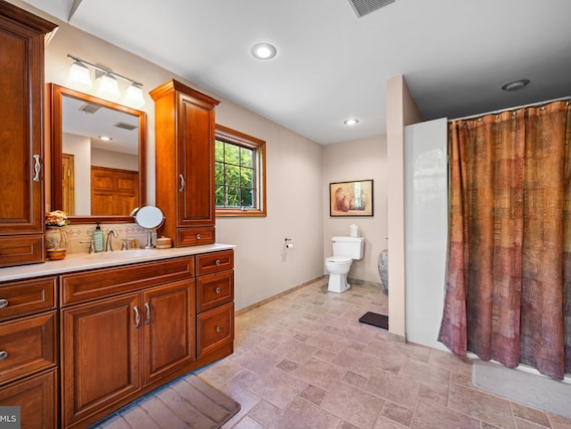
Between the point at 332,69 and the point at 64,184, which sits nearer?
the point at 64,184

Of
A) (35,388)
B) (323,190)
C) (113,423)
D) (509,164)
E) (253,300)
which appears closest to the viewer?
(35,388)

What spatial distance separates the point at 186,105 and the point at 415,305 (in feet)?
8.92

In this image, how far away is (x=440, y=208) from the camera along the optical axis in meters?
2.30

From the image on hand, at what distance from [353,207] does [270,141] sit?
1.90 meters

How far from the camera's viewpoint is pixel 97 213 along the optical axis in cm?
179

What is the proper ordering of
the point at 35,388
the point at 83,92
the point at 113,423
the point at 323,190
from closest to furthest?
the point at 35,388 < the point at 113,423 < the point at 83,92 < the point at 323,190

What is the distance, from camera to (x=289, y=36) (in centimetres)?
187

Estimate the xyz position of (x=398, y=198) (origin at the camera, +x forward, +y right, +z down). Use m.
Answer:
(2.45, 1.07, -0.15)

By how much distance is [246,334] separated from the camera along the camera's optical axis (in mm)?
2518

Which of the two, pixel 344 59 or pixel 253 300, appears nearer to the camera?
pixel 344 59

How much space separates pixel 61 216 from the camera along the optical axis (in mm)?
1488

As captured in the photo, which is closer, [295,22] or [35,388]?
[35,388]

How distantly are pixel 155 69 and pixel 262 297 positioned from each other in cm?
278

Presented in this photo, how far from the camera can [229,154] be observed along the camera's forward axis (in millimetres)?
3068

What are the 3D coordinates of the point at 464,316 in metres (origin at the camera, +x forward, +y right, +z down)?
(2.16, 1.47, 0.85)

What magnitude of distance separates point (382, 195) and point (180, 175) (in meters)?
3.28

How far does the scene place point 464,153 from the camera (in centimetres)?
226

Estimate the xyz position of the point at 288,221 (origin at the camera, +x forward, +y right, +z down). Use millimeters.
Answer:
(3846, 34, 108)

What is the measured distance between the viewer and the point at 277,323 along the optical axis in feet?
9.14

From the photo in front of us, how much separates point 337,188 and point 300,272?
1.66 metres

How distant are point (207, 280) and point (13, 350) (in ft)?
3.56

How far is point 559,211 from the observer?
6.25 ft
